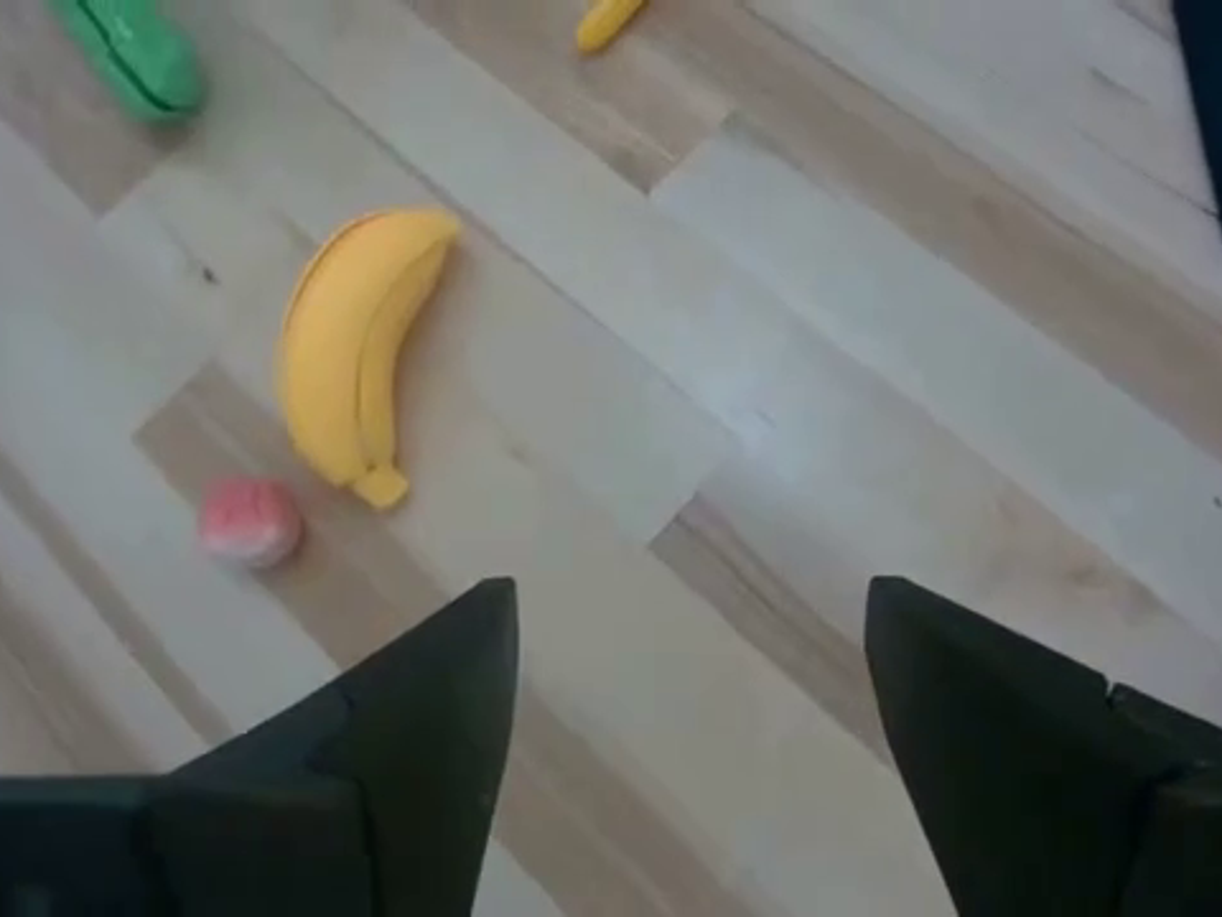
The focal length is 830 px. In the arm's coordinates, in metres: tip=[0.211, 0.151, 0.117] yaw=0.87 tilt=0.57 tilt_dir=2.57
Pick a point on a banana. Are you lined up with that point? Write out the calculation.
Banana: pixel (372, 271)
Going straight down, the gripper lands at: (690, 622)
Error right in the picture ≈ -0.093 m
Error up in the picture ≈ 0.103 m
Picture right, in the arm's axes = (cos(yaw), sin(yaw)) = (cos(0.87), sin(0.87)) = (0.645, 0.764)
Picture up, in the arm's axes = (-sin(yaw), cos(yaw)) = (-0.764, 0.645)
Move = error right × picture right + error up × picture up = -0.093 × (0.645, 0.764) + 0.103 × (-0.764, 0.645) = (-0.139, -0.005) m
Goal = tip + move = (0.211, 0.151) + (-0.139, -0.005) = (0.072, 0.146) m
Distance to move = √((-0.139)² + (-0.005)²) = 0.139 m
Lined up (within 0.02 m)? 0.139 ≥ 0.02, so no
